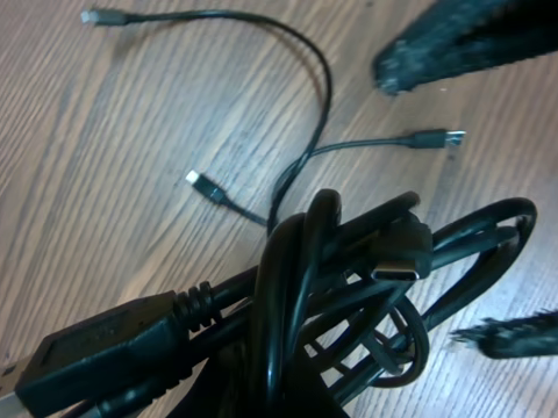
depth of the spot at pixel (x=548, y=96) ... 0.311 m
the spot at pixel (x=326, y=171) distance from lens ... 0.299 m
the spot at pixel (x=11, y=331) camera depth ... 0.282 m
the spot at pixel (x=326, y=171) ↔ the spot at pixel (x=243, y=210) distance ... 0.072 m
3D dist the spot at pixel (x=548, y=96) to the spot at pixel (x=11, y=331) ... 0.465 m
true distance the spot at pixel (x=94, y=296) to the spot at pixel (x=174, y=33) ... 0.215 m
